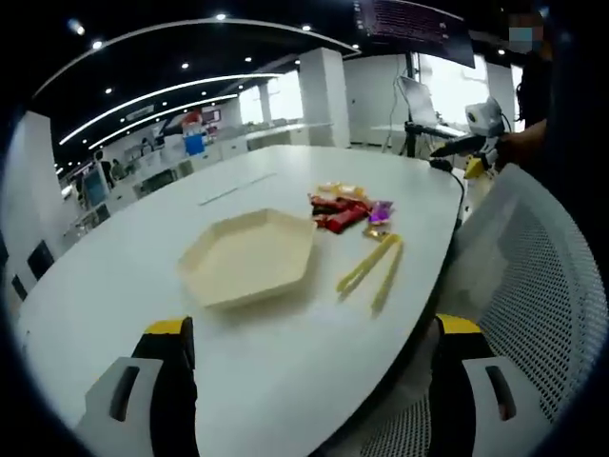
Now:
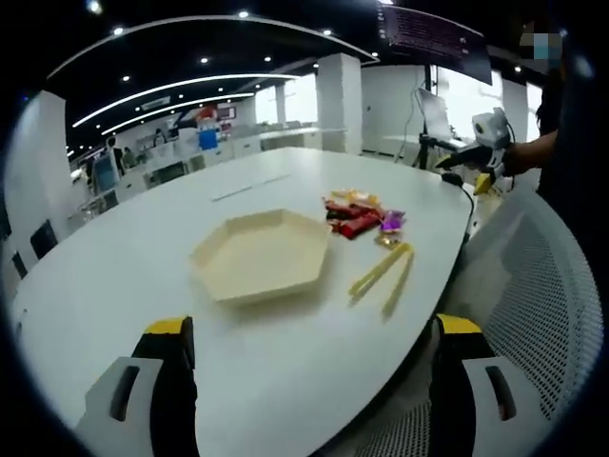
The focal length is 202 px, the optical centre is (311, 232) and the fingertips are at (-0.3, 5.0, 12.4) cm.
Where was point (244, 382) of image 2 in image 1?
[239, 384]
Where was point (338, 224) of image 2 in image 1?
[324, 219]
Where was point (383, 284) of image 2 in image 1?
[373, 278]
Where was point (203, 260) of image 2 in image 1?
[192, 264]
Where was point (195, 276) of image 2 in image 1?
[184, 281]
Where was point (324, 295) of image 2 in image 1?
[312, 293]
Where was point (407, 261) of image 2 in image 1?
[397, 252]
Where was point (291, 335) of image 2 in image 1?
[281, 336]
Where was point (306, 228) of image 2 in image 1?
[291, 227]
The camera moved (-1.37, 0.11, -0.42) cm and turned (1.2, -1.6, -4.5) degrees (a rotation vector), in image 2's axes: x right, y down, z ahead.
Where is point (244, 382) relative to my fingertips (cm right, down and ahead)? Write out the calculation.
Same point in image 1: (239, 384)
Lens distortion: too large to triangulate
Depth by eye ≈ 14.4 cm
Right of the camera ≈ -6.4 cm
Down from the camera ≈ 14.1 cm
Offset = (right, down, depth) − fingertips = (-6.4, 14.1, 14.4) − (-0.3, 5.0, 12.4) = (-6.1, 9.1, 2.0) cm
Would closing now pinch that exact spot? no
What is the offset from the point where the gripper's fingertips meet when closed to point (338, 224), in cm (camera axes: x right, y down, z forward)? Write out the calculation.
Same point in image 1: (324, 219)
Lens distortion: small
Without the rotation = (324, 219) rotated by (-1.2, 1.6, 4.5) degrees = (330, 224)
Parallax in x = 330 − 338 = -8 px, too small to triangulate
Depth by eye ≈ 36.4 cm
Right of the camera ≈ 4.8 cm
Down from the camera ≈ -1.6 cm
Offset = (right, down, depth) − fingertips = (4.8, -1.6, 36.4) − (-0.3, 5.0, 12.4) = (5.1, -6.6, 24.0) cm
Would closing now pinch that exact spot? no
